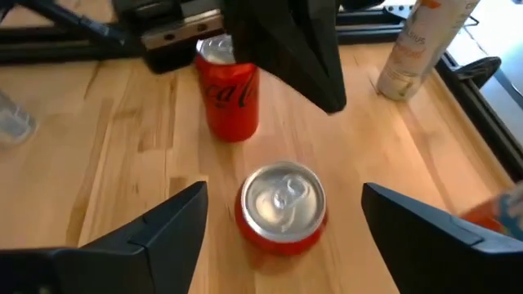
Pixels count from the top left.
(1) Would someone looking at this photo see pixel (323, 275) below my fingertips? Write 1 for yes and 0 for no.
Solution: 1.
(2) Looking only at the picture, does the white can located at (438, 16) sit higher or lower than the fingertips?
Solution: Higher.
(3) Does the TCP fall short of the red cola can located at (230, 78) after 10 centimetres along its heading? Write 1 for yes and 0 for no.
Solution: 1
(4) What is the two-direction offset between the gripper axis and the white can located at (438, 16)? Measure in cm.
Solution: Right by 17.3 centimetres / up by 8.8 centimetres.
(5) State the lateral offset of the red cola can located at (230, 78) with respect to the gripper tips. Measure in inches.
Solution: Left by 1.8 inches.
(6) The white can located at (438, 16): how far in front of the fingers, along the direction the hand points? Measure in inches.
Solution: 8.5 inches.
